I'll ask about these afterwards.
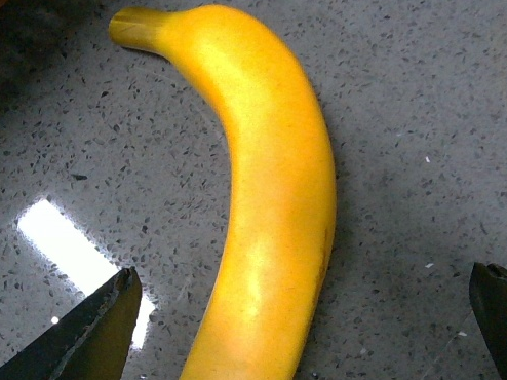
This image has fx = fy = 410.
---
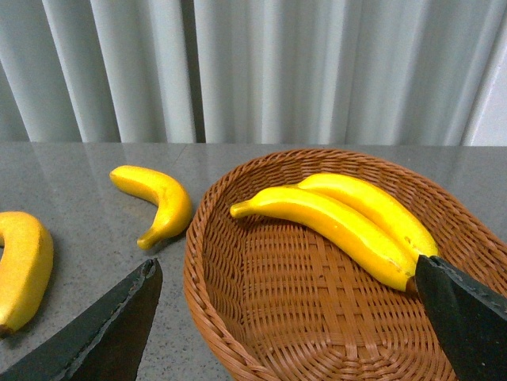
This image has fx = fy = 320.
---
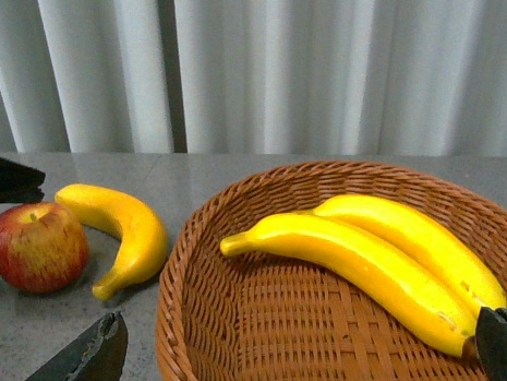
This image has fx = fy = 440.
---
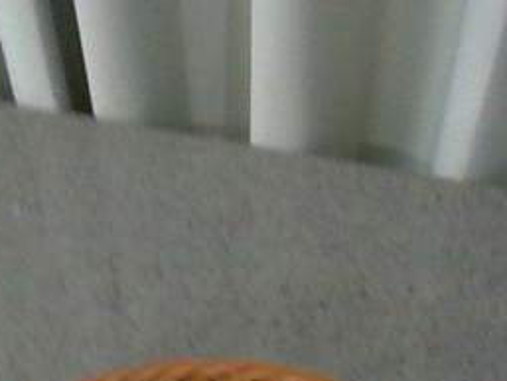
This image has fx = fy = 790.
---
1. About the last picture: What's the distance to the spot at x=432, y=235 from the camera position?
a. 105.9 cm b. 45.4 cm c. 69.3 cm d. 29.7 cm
b. 45.4 cm
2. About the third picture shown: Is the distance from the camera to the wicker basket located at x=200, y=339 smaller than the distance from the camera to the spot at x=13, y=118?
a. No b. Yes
b. Yes
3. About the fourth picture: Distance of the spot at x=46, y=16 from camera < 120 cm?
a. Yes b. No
a. Yes
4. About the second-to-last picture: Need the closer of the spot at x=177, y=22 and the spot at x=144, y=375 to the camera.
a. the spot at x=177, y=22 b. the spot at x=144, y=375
b. the spot at x=144, y=375
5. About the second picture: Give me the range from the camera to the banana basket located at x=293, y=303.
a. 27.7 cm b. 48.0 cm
a. 27.7 cm
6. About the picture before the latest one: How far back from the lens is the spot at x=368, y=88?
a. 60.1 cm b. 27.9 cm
a. 60.1 cm
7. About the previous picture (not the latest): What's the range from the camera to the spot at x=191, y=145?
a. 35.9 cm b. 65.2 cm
b. 65.2 cm
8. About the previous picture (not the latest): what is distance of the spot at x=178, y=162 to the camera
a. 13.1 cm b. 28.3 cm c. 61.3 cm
c. 61.3 cm
